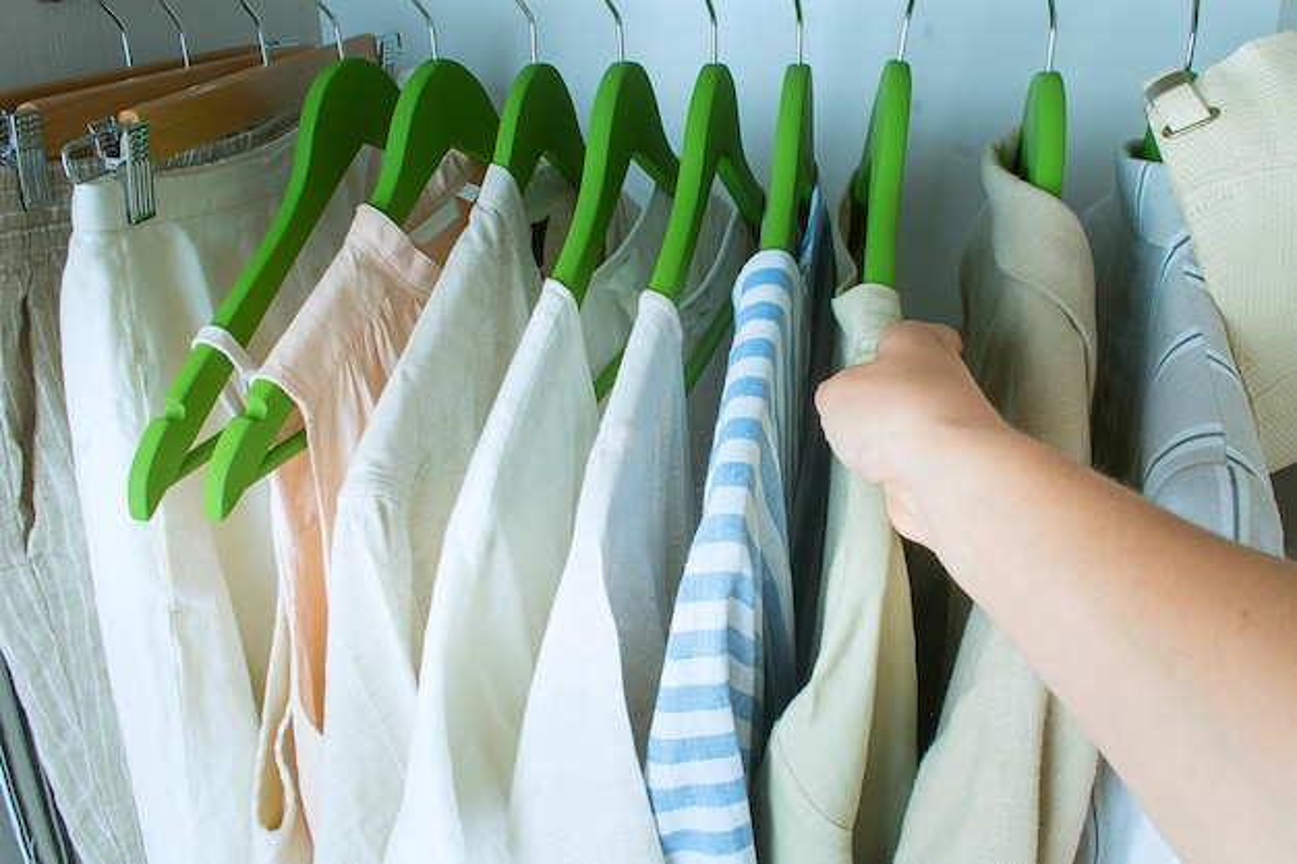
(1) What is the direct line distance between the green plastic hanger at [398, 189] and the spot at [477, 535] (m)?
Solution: 0.164 meters.
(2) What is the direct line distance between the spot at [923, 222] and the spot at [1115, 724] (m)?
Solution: 0.461 meters.
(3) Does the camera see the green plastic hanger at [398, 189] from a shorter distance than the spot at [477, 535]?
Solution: No.
